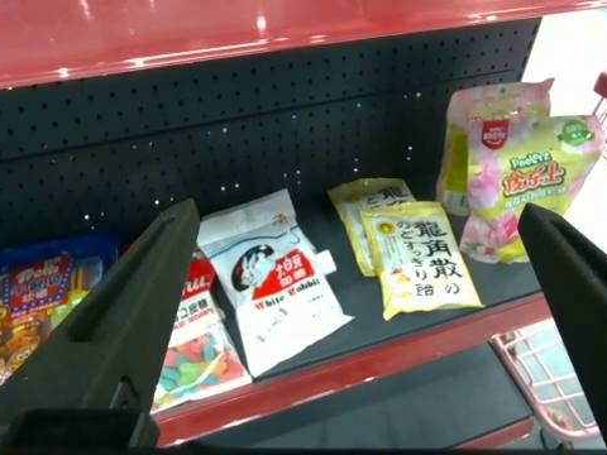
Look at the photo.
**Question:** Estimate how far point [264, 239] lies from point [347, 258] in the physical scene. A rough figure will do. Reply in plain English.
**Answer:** Looks like 12 cm.

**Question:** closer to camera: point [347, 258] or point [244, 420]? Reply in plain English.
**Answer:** That's point [244, 420].

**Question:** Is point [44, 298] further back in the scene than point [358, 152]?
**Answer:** no

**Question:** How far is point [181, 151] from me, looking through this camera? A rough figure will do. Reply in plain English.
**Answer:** Approximately 59 cm.

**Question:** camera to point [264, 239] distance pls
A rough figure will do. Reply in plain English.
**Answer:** 57 cm.

